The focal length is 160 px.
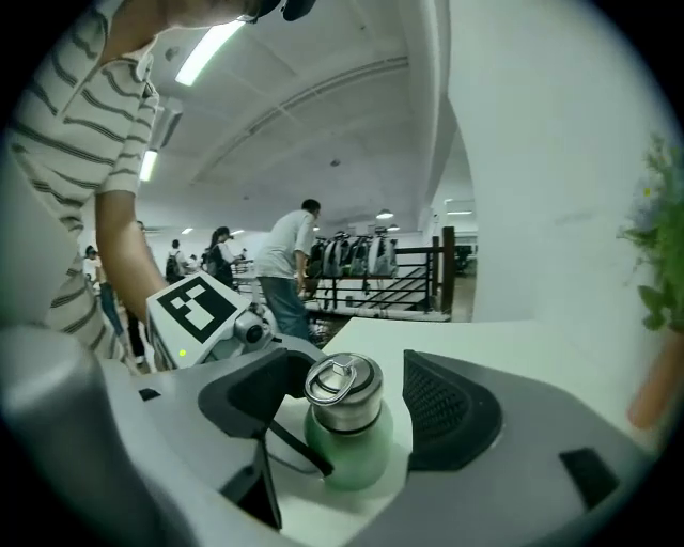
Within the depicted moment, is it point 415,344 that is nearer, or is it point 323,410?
point 323,410

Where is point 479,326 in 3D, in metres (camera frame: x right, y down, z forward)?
(0.380, 0.149, 0.362)

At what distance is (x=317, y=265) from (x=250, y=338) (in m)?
1.705

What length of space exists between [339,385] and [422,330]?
39.0 cm

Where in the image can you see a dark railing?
(385, 283)

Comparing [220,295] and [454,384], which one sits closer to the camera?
[454,384]

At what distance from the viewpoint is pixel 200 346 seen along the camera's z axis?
3.51 inches

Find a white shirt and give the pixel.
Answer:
(289,262)

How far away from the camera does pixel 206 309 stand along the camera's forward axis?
114 millimetres

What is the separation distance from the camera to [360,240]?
1.698 m

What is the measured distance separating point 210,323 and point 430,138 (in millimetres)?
2387

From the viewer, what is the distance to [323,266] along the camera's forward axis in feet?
5.809

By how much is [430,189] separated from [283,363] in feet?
11.185

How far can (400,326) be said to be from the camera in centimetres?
44.2

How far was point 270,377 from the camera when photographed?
0.066 m

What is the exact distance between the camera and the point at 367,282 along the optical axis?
165.7 centimetres

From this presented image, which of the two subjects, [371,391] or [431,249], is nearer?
[371,391]

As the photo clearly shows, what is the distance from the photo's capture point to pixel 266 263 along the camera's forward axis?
1222 millimetres

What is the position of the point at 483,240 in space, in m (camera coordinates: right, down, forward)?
(0.771, -0.178, 0.717)
